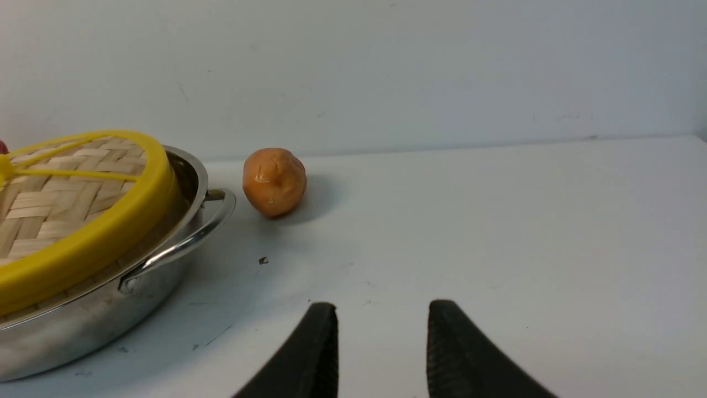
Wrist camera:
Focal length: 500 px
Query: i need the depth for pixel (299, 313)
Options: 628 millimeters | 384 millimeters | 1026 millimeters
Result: 384 millimeters
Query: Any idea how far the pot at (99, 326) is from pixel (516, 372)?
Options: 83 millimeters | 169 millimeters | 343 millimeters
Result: 343 millimeters
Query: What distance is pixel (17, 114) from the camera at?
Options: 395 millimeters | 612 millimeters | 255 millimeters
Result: 612 millimeters
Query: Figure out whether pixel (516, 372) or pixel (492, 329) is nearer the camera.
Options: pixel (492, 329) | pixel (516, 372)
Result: pixel (516, 372)
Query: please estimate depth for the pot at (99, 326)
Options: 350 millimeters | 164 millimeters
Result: 350 millimeters
